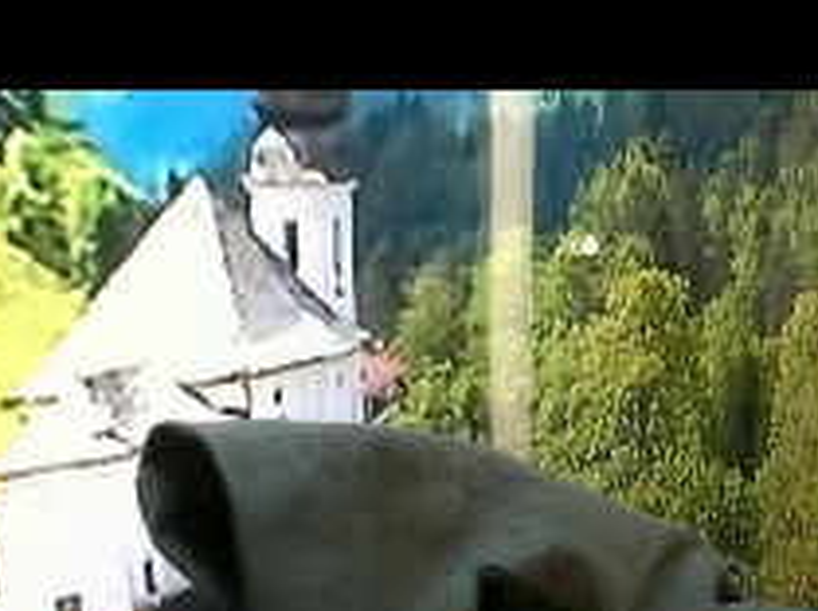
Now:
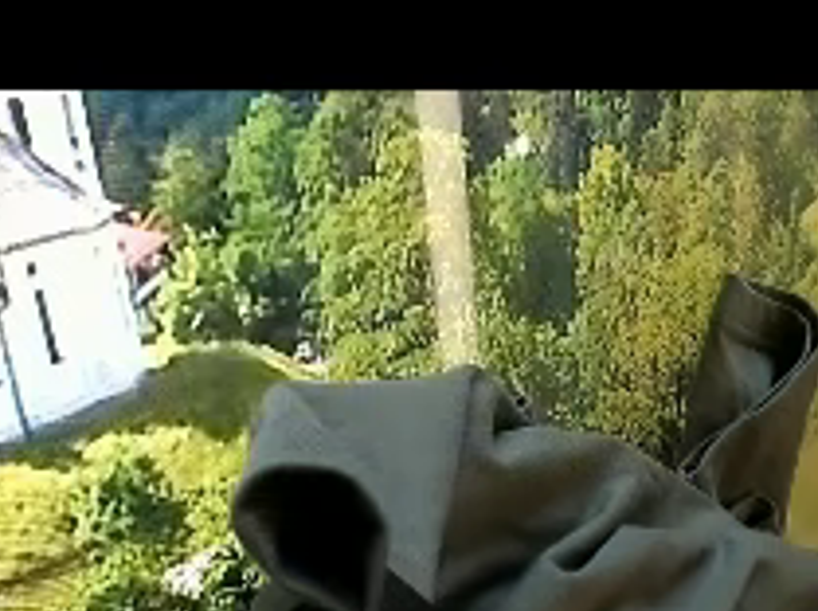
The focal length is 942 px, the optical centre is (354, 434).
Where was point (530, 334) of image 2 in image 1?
[719, 479]
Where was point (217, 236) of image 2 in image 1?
[450, 369]
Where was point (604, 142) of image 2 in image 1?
[808, 289]
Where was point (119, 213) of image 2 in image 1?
[365, 342]
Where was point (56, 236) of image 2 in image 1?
[304, 363]
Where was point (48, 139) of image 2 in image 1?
[315, 262]
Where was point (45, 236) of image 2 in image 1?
[293, 362]
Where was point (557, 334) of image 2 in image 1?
[744, 480]
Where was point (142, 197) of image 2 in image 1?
[389, 326]
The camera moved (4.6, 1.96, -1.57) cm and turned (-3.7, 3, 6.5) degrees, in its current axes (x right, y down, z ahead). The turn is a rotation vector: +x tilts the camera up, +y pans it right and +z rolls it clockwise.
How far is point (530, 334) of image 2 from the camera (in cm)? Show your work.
Same point in image 1: (719, 479)
Lens distortion: small
With the camera's turn undone = (719, 479) rotated by (3.7, -3, -6.5) degrees = (663, 380)
Shift in x = 663 - 530 = 133 px
Pixels from centre = 663 - 354 = 309 px
Depth = (focal length · move right - pixels from centre · move ahead) / shift = (942 · 4.6 - 309 · (-1.57)) / 133 = (4333.2 - (-485.13)) / 133 = 4818.33 / 133 = 36.2 cm
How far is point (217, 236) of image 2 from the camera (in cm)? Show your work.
Same point in image 1: (450, 369)
Lens distortion: small
With the camera's turn undone = (450, 369) rotated by (3.7, -3, -6.5) degrees = (390, 300)
Shift in x = 390 - 217 = 173 px
Pixels from centre = 390 - 354 = 36 px
Depth = (focal length · move right - pixels from centre · move ahead) / shift = (942 · 4.6 - 36 · (-1.57)) / 173 = (4333.2 - (-56.52)) / 173 = 4389.72 / 173 = 25.4 cm
